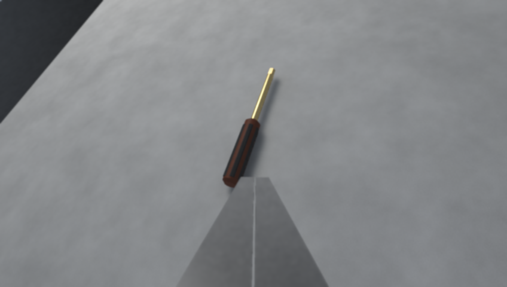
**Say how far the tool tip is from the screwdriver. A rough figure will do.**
My estimate: 0.16 metres.

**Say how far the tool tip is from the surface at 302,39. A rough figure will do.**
My estimate: 0.31 metres.

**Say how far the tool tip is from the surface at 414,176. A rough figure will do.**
My estimate: 0.17 metres.

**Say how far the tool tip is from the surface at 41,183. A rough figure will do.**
My estimate: 0.37 metres.

